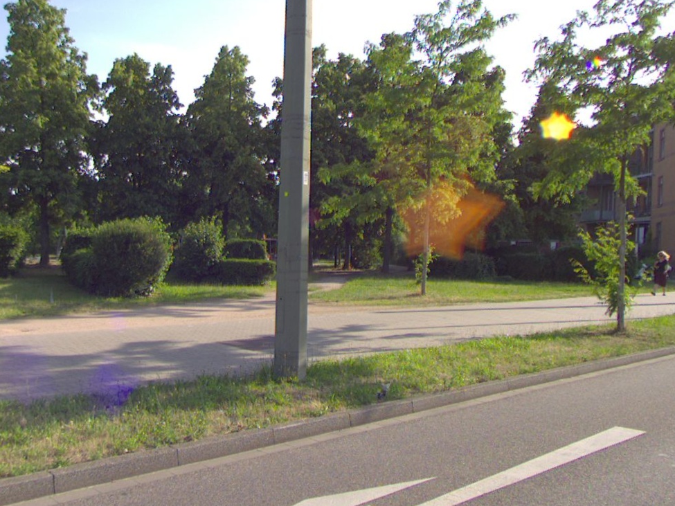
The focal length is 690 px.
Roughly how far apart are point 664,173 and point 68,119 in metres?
49.5

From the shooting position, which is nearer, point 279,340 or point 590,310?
point 279,340

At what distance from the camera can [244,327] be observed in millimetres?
11997

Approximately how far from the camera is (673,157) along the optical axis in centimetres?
5998

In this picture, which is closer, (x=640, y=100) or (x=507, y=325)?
(x=640, y=100)

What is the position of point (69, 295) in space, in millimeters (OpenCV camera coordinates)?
(-7204, 1088, 17610)

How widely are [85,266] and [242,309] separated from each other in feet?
18.7

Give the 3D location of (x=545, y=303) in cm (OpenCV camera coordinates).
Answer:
(573, 137, 2083)

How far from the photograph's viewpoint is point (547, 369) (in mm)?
9554

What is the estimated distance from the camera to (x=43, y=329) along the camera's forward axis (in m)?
10.6

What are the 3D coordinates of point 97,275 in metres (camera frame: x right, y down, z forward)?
(-6.78, 0.63, 18.70)

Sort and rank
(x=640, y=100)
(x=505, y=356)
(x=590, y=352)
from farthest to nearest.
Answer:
(x=640, y=100) → (x=590, y=352) → (x=505, y=356)

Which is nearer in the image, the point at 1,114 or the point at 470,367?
the point at 470,367

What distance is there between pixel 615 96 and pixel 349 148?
24.1 meters

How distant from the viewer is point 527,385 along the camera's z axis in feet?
29.3

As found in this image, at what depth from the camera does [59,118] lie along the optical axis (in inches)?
1334

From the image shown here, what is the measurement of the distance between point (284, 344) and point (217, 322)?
490 cm

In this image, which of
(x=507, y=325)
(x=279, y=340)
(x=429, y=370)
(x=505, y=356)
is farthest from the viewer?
(x=507, y=325)

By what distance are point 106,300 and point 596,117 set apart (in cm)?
1188

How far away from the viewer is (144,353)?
8.96 m

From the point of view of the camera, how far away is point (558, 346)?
460 inches

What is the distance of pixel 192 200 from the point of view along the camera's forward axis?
42207 millimetres

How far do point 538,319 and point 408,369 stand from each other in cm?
807
